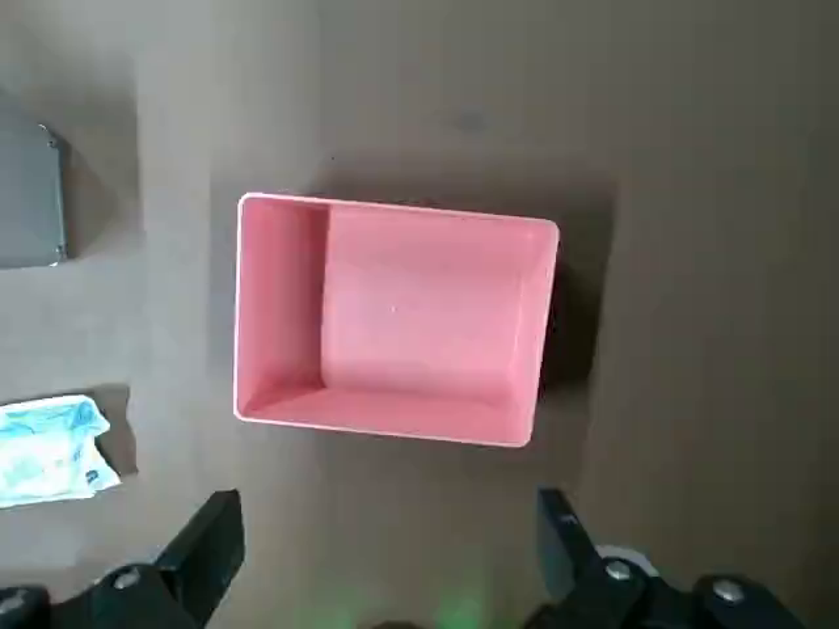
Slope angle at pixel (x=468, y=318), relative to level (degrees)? around 1°
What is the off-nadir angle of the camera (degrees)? around 10°
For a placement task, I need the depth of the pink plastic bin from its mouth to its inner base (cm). around 9.7 cm
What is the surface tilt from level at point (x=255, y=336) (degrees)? around 84°
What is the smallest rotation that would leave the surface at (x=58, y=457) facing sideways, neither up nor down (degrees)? around 88°
